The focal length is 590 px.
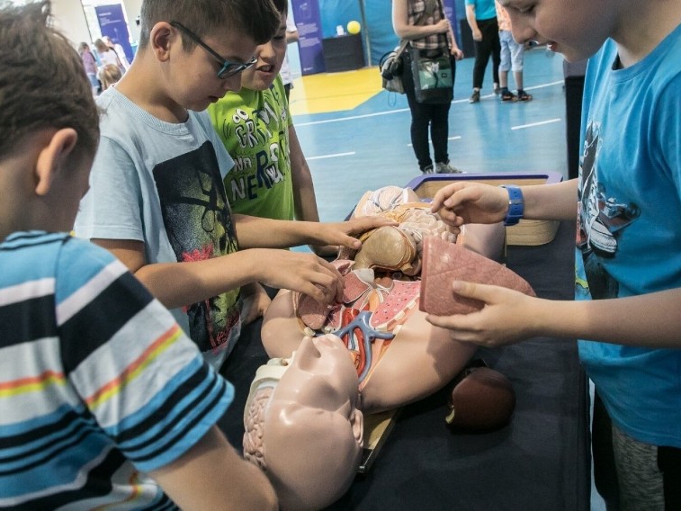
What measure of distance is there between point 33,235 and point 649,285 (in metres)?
0.80

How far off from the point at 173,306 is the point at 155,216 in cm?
17

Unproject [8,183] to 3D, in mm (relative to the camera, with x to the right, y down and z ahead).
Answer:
(-283, -62, 503)

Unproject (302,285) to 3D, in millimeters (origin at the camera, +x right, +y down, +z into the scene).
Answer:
(-71, 56, 1113)

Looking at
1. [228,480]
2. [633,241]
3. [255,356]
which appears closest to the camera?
[228,480]

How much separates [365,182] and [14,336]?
12.0 feet

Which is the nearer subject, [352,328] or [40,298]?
[40,298]

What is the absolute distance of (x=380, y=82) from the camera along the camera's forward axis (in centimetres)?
831

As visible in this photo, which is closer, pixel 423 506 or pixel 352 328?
pixel 423 506

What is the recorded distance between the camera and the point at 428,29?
3.13 meters

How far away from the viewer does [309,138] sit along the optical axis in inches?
224

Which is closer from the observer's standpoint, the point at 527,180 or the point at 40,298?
the point at 40,298

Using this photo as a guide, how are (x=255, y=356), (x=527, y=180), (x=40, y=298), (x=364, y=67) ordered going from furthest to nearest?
(x=364, y=67)
(x=527, y=180)
(x=255, y=356)
(x=40, y=298)

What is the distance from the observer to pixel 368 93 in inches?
304

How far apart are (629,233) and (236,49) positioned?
0.73 metres

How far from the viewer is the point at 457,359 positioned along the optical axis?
110 cm

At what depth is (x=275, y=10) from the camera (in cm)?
114

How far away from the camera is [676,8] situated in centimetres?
75

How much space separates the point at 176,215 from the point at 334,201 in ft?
8.75

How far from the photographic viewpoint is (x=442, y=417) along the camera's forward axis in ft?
3.59

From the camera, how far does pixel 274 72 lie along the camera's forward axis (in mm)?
1478

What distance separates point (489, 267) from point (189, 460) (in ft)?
2.19

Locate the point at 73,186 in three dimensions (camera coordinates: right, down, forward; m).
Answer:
(-0.25, -0.06, 0.55)
